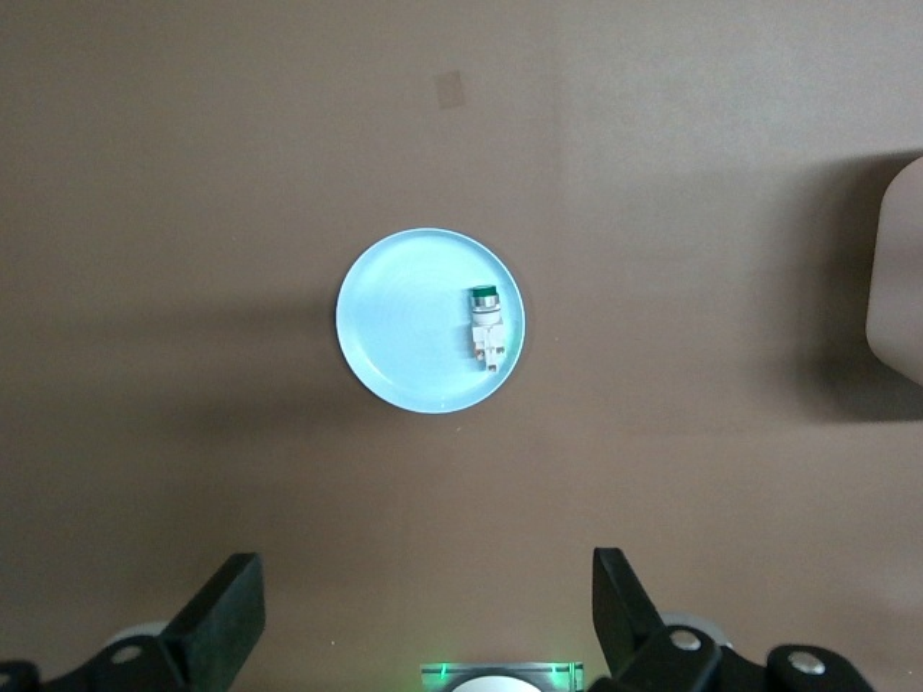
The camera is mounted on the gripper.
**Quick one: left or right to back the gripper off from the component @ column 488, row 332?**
left

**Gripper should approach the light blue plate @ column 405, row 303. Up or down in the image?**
up

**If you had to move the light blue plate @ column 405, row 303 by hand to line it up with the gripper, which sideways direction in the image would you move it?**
right

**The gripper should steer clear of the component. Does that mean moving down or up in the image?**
down

